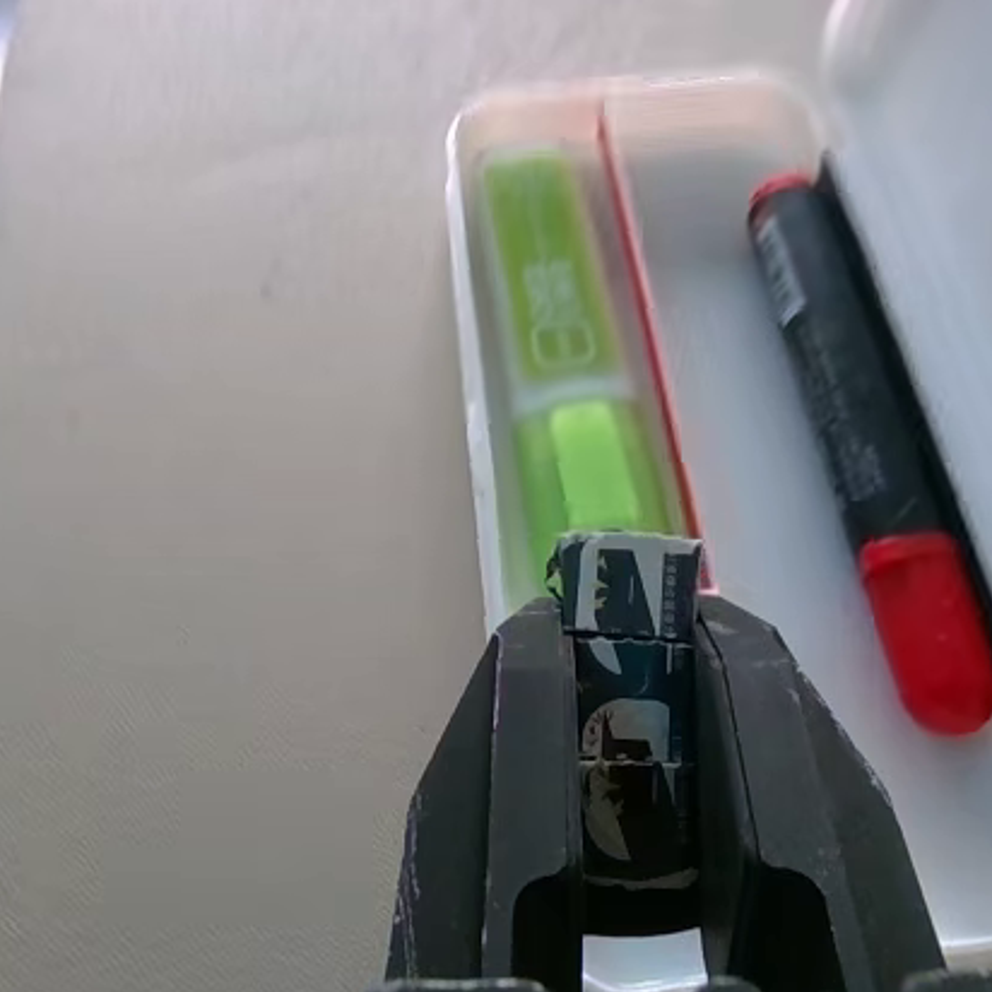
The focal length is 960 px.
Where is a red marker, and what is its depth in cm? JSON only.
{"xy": [916, 579], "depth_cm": 16.7}
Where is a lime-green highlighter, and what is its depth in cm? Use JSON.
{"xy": [591, 468], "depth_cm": 18.4}
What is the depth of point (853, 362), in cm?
18.8
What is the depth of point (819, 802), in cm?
8.7
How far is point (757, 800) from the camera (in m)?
0.087
